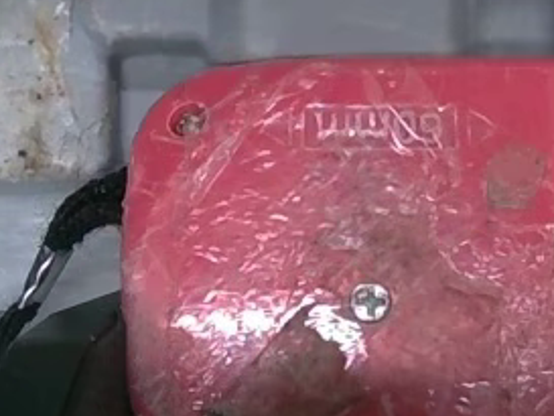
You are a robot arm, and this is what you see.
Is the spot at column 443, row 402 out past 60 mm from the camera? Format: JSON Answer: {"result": true}
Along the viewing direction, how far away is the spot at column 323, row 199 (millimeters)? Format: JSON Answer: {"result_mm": 89}
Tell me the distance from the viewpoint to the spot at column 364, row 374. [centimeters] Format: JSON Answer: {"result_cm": 8.4}
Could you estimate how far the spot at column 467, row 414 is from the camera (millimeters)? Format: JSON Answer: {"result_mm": 82}
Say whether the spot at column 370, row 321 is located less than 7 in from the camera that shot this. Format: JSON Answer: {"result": true}
